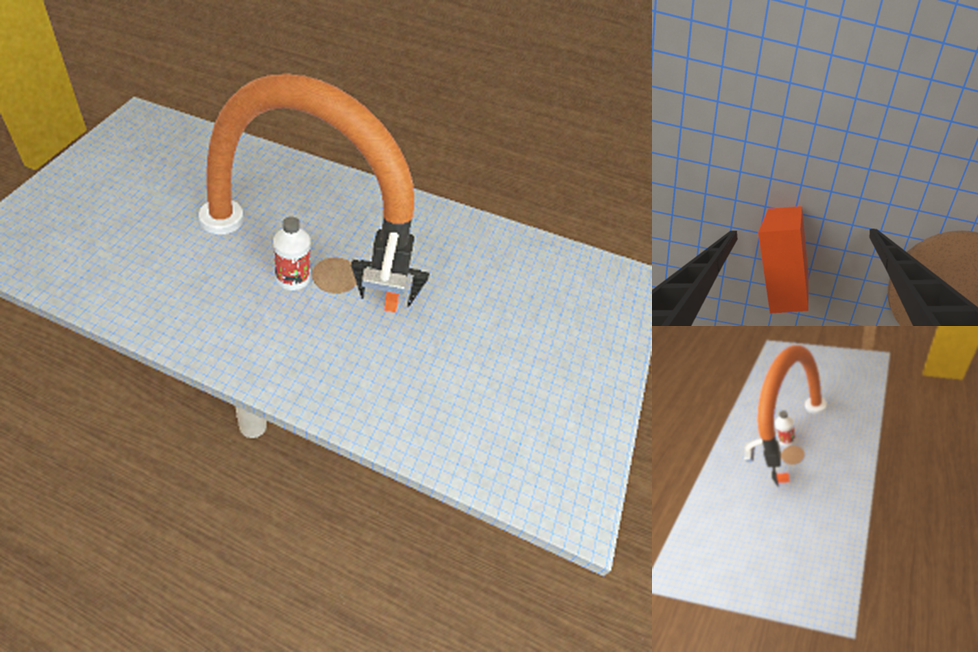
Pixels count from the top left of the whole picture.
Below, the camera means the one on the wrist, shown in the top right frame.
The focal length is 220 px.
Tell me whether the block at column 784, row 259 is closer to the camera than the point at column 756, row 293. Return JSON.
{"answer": true}

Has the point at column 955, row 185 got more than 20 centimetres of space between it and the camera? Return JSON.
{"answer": false}

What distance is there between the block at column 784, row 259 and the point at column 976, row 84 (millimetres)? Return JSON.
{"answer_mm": 146}

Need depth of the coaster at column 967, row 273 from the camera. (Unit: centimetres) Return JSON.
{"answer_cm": 15.4}

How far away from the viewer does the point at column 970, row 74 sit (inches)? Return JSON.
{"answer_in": 5.1}

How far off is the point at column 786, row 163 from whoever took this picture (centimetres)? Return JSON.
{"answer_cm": 13.8}

